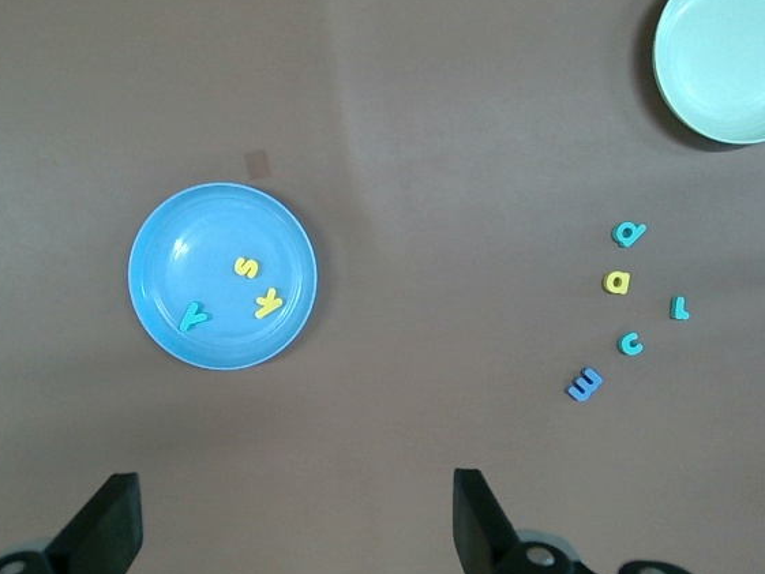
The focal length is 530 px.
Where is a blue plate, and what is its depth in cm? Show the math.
Position in the image: (186, 250)
Endpoints: (128, 276), (318, 276)
Size in pixels = 318 - 128 = 190 px
Physical size ~ 19.9 cm
Distance from the camera = focal length * physical size / size in pixels = 530 * 19.9 / 190 = 55.5 cm
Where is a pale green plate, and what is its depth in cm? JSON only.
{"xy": [717, 44], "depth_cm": 56.4}
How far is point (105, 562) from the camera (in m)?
0.127
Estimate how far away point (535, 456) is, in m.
0.603
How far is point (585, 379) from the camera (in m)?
0.592
